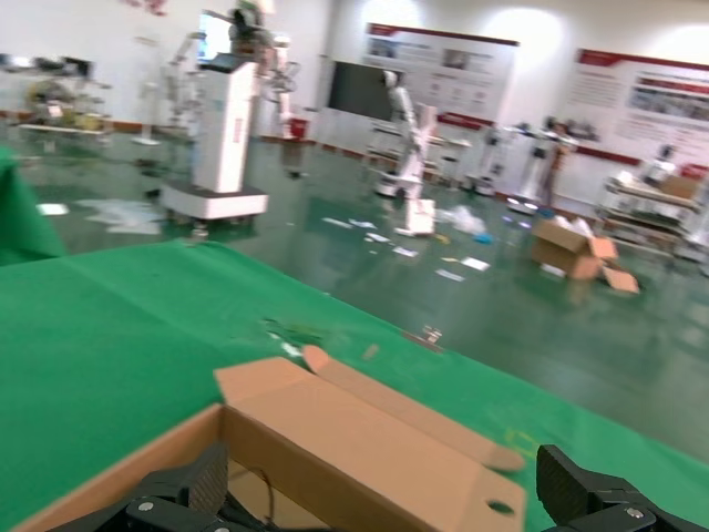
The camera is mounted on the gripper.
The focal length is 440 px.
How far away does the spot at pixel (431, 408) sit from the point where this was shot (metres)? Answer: 0.6 m, roughly.
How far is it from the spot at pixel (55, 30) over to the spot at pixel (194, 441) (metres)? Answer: They're about 5.5 m apart.
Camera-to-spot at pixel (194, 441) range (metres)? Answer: 0.4 m from the camera.
